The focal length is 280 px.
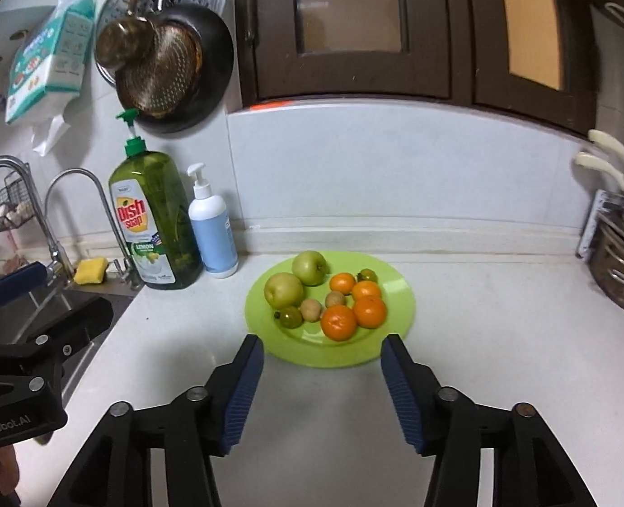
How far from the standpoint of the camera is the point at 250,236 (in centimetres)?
49.1

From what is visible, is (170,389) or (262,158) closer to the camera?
(170,389)

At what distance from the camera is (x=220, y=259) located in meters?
0.425

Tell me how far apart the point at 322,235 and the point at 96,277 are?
50.2cm

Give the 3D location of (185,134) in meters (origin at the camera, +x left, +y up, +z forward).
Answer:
(0.214, 0.203, 0.408)

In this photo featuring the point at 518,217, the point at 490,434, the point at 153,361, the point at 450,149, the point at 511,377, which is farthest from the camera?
the point at 518,217

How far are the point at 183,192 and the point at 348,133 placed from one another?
0.895 feet

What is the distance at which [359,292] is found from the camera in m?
0.350

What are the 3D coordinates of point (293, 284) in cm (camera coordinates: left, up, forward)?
(2.4, -3.9, 35.2)

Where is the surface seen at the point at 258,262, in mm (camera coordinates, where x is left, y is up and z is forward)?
(94, -15, 481)

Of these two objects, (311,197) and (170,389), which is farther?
(311,197)

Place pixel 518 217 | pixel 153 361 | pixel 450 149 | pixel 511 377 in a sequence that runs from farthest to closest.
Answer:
pixel 518 217 > pixel 450 149 > pixel 153 361 > pixel 511 377

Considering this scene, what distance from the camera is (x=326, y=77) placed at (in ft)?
1.326

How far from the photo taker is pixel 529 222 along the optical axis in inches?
16.58

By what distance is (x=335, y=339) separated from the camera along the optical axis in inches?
12.01

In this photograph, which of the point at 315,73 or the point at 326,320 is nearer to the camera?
the point at 326,320

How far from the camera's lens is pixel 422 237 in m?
0.454

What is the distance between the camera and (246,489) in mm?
174

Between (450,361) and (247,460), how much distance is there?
0.242 m

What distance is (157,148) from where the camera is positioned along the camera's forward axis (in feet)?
1.385

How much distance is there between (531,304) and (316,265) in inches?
13.49

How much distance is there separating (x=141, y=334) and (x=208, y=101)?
14.18 inches

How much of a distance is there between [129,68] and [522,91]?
684mm
